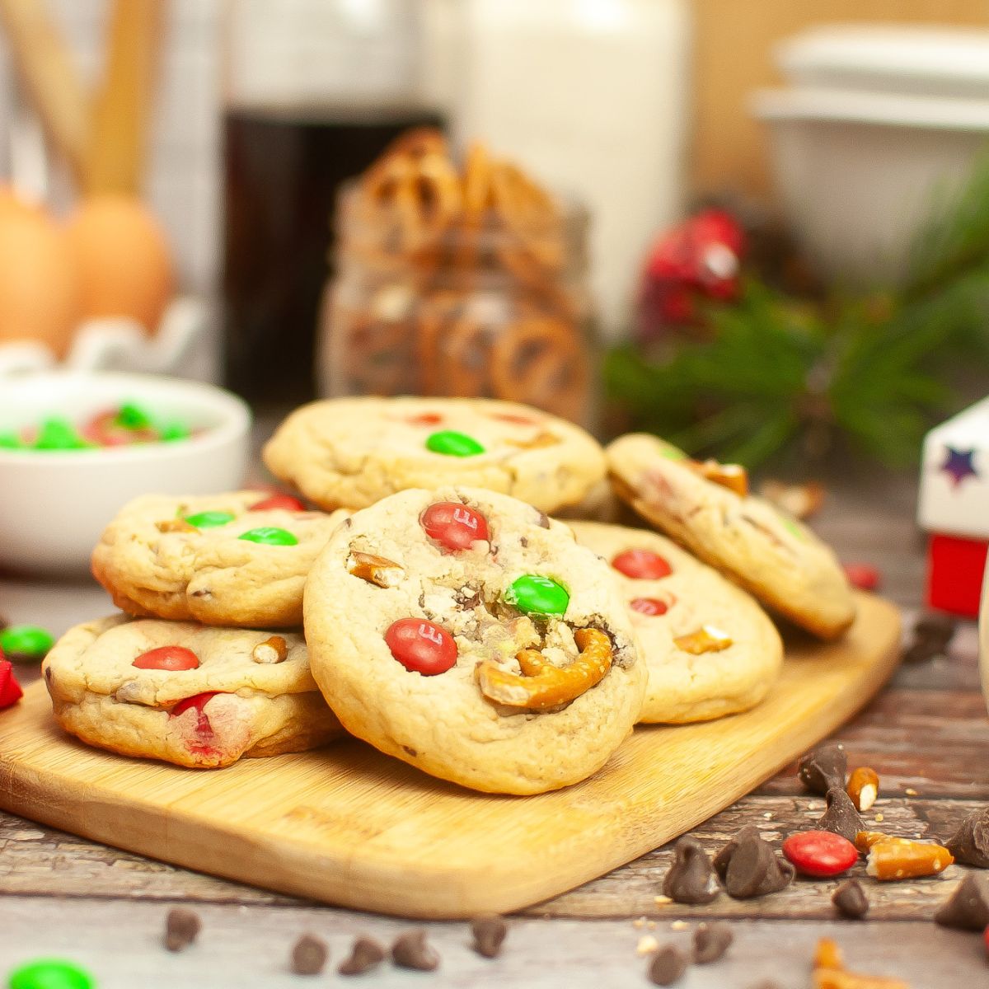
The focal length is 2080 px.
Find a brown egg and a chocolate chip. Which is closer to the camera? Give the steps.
Brown egg: at (120, 259), depth ≈ 64.6 cm
Chocolate chip: at (752, 866), depth ≈ 37.4 cm
Depths: 37.4 < 64.6
Answer: chocolate chip
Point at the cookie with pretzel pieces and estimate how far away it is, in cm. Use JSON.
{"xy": [475, 641], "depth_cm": 39.8}
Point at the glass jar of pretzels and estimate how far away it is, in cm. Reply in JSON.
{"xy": [458, 285], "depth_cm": 57.1}
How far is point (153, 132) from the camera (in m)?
0.705
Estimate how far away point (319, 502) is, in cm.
44.6
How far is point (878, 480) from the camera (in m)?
0.626
